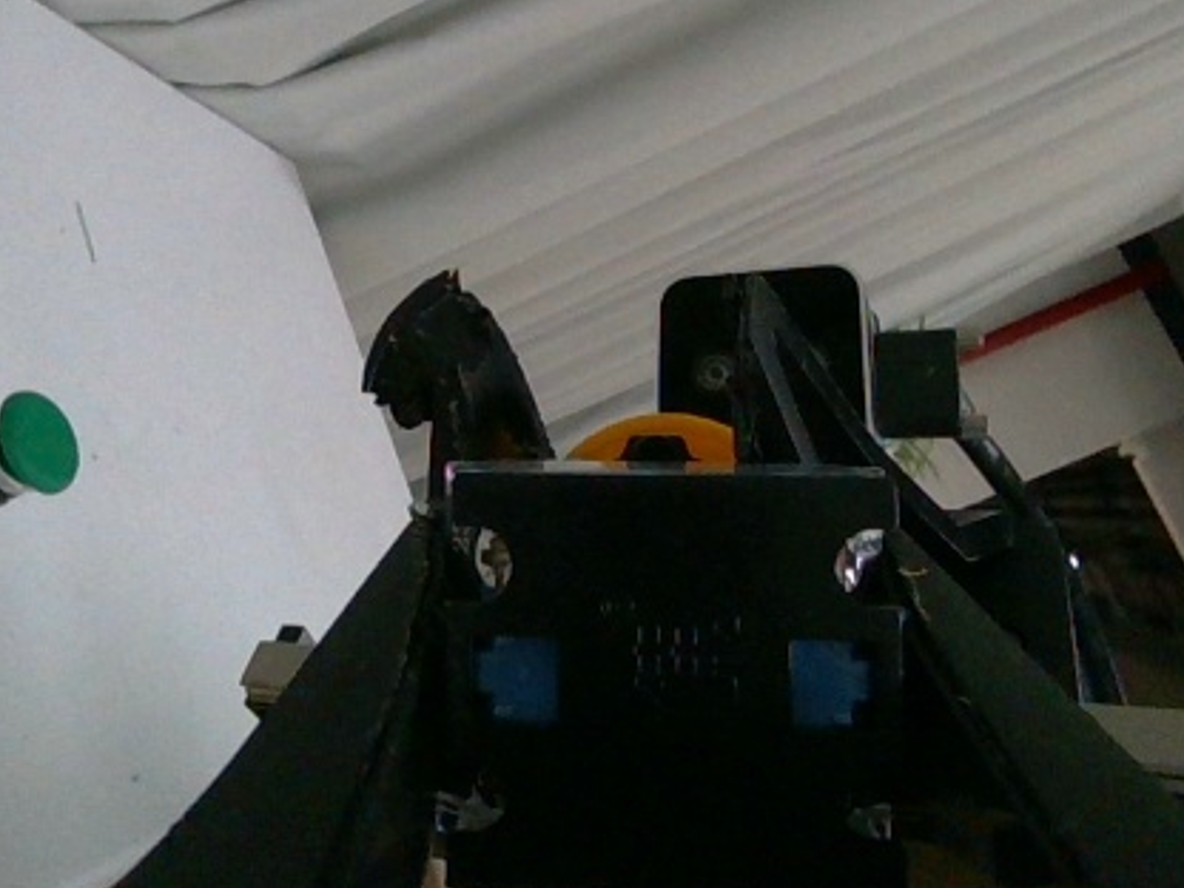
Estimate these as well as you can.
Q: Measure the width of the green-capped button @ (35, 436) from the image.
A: roughly 3.6 centimeters
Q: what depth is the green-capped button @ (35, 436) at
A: roughly 39.2 centimeters
